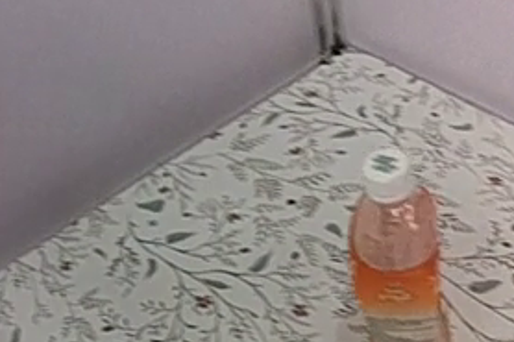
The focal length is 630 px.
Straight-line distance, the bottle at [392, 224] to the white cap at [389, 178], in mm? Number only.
34
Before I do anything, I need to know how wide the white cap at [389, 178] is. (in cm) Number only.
2.8
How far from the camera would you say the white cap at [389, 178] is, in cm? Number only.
36.4
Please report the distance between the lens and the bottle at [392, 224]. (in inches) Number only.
15.0
